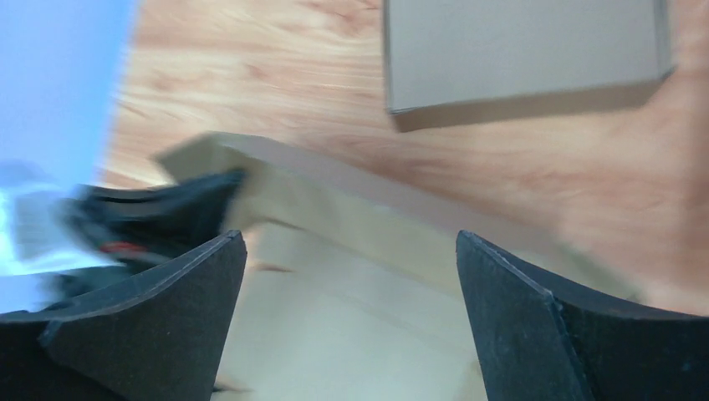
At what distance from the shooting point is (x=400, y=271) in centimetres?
44.1

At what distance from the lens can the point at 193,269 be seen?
0.103m

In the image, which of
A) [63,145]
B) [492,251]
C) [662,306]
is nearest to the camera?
[492,251]

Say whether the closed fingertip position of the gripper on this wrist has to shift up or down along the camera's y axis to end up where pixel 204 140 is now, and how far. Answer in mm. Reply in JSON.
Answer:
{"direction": "up", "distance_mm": 76}

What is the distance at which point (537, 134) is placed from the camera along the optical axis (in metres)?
0.406

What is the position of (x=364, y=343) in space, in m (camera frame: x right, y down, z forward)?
(0.017, 0.182, 0.449)

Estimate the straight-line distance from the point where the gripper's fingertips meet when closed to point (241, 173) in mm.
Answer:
196

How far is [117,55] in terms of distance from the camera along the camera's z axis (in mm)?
666

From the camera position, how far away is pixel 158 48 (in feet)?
2.017

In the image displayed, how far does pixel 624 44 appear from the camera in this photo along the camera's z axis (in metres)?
0.329

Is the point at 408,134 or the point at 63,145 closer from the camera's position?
the point at 408,134

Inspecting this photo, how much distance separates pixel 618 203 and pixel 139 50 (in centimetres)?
75.4

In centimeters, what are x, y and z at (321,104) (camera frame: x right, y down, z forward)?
(-4.1, -13.2, 50.0)

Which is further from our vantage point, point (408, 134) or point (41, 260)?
point (408, 134)

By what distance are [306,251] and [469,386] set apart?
255mm

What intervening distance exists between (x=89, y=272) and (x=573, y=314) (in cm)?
26.8

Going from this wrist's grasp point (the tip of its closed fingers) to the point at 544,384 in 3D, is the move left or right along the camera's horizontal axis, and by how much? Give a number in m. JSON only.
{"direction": "right", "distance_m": 0.050}

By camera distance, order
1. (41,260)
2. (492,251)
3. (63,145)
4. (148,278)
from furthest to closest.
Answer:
1. (63,145)
2. (41,260)
3. (492,251)
4. (148,278)

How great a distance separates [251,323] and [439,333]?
0.851ft

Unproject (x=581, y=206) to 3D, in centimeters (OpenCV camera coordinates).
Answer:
(24.9, 0.9, 38.4)

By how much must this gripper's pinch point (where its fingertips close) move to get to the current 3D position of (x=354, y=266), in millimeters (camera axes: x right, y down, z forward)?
(11, 70, 313)

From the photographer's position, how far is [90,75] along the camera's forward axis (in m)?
0.643

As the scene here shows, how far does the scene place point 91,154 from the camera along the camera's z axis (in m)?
0.653

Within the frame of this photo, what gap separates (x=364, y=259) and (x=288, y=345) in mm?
160

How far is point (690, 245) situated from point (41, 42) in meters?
0.909

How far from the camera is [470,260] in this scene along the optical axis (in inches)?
5.23

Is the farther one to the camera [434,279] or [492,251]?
[434,279]
